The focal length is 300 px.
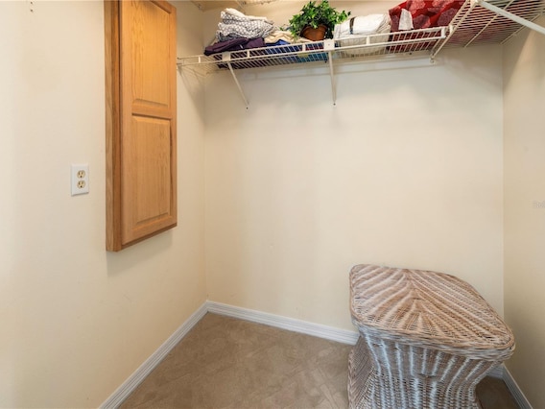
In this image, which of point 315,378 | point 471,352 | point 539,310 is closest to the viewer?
point 471,352

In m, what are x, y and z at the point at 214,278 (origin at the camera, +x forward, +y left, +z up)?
(2.25, 0.45, -0.57)

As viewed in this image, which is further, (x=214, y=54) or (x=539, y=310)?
(x=214, y=54)

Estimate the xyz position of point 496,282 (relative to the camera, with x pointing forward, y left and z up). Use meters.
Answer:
(1.69, -1.23, -0.43)

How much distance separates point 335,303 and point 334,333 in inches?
7.8

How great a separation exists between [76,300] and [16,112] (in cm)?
74

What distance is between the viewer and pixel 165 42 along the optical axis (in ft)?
5.07

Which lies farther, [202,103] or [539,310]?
[202,103]

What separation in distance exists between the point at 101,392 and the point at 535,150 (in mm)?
2232

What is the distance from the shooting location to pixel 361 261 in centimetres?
190

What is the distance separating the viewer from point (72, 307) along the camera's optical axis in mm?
1185

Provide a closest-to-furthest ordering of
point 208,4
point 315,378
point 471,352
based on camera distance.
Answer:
1. point 471,352
2. point 315,378
3. point 208,4

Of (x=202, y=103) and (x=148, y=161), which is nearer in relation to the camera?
(x=148, y=161)

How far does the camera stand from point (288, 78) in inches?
75.9

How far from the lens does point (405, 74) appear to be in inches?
68.0

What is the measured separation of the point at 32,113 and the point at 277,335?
180 centimetres

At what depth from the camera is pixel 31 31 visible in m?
0.98

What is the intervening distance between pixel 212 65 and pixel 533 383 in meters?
2.42

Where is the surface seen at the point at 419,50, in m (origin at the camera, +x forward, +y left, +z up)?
(1.67, -0.81, 0.85)

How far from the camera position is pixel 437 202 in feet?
5.72

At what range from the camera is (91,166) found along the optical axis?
1.23 metres

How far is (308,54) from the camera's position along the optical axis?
1.63 metres

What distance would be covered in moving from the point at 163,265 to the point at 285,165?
3.27 feet
